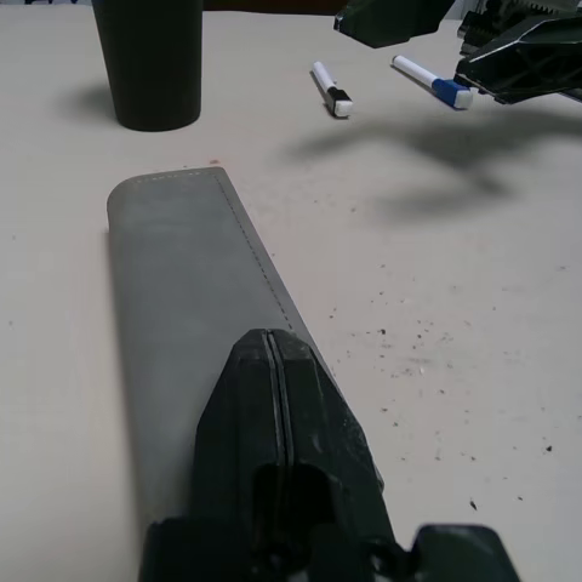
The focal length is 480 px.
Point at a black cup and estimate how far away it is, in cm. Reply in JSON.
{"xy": [149, 36], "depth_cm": 27.4}
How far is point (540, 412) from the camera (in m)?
0.148
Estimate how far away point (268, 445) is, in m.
0.078
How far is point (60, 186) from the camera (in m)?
0.261
